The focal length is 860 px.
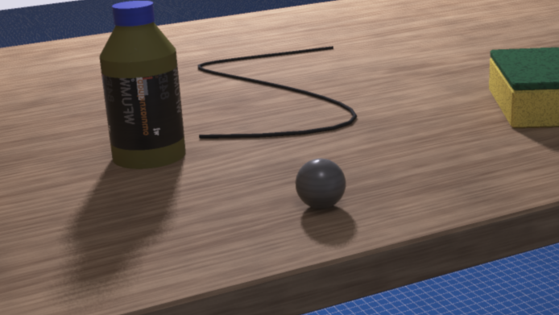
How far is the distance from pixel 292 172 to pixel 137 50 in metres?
0.143

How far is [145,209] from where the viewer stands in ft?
1.883

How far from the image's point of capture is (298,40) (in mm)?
1018

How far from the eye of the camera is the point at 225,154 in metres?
0.665

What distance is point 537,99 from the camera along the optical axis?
26.56 inches

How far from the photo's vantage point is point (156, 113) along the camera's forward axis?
63.3 cm

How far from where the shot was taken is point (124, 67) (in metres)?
0.618

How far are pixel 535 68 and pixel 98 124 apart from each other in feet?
1.224

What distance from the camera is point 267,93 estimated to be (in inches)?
32.10

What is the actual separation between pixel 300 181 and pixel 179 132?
0.144 meters

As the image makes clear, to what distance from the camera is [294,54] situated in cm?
95.6

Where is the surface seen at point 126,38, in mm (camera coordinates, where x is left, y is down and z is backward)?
(111, -86, -620)

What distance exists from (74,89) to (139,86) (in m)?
0.270

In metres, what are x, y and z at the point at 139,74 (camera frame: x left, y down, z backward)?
(0.101, -0.060, -0.619)

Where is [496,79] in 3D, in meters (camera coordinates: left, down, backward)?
(-0.186, -0.067, -0.744)

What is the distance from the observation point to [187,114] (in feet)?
2.515

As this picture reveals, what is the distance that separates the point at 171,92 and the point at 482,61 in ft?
1.250

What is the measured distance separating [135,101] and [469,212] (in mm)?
250
